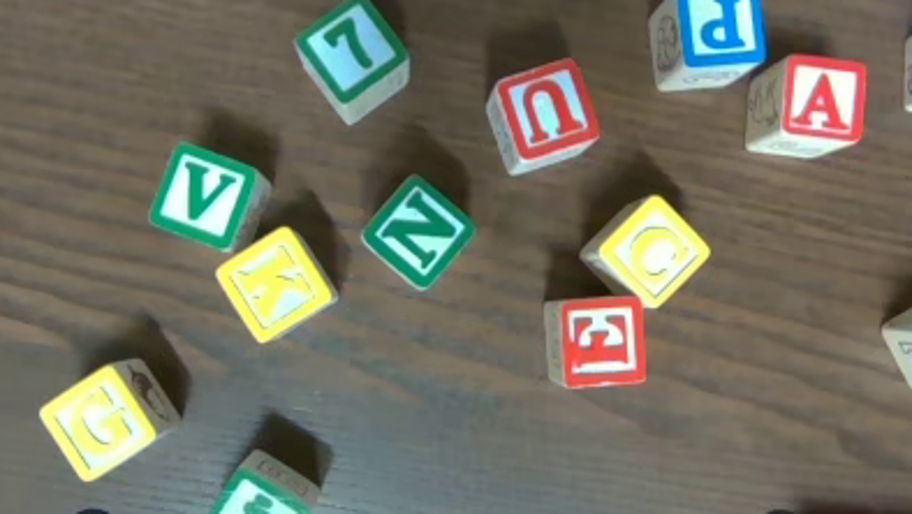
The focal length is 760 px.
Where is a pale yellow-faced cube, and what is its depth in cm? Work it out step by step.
Position in the image: (276, 285)
Opposite edges: (251, 245), (300, 323)
Size in the image = sqrt((300 - 251)**2 + (323 - 245)**2) = 92 px
True size ~ 3.2 cm
Depth = focal length * true size / size in the image = 760 * 3.2 / 92 = 26.4 cm
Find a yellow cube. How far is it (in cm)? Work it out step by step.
Position in the image: (646, 253)
Opposite edges: (613, 219), (680, 287)
Size in the image = sqrt((680 - 613)**2 + (287 - 219)**2) = 95 px
True size ~ 3.3 cm
Depth = focal length * true size / size in the image = 760 * 3.3 / 95 = 26.4 cm
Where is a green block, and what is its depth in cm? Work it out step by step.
Position in the image: (420, 230)
Opposite edges: (390, 267), (445, 199)
Size in the image = sqrt((445 - 390)**2 + (267 - 199)**2) = 87 px
True size ~ 3.0 cm
Depth = focal length * true size / size in the image = 760 * 3.0 / 87 = 26.2 cm
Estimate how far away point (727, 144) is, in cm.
29.5
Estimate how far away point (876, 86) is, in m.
0.30
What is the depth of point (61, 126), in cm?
28.5
